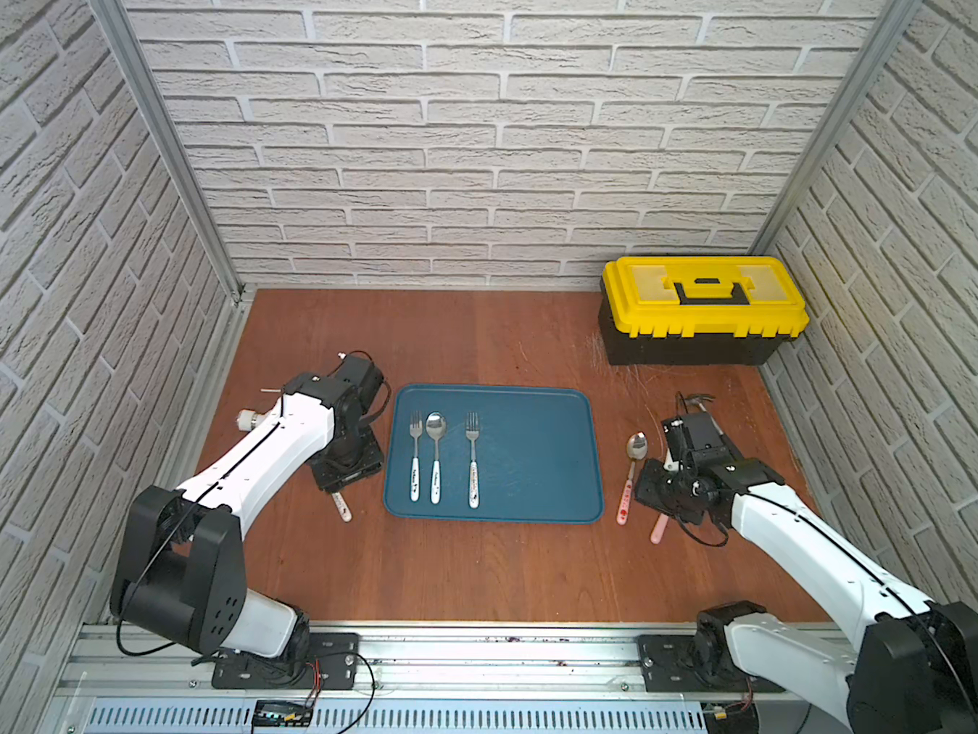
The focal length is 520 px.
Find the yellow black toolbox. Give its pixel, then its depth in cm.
(657, 310), 97.2 cm
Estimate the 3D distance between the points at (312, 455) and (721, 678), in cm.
61.2
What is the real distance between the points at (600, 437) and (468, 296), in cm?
44.8
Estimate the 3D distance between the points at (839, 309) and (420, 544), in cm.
83.8
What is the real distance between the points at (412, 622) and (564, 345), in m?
0.61
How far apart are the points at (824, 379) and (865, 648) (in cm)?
66.9
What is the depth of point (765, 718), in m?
0.72
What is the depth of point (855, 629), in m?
0.45
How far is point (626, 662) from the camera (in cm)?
77.0
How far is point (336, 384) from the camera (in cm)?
63.2
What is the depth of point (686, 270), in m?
1.03
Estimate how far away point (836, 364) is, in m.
0.94
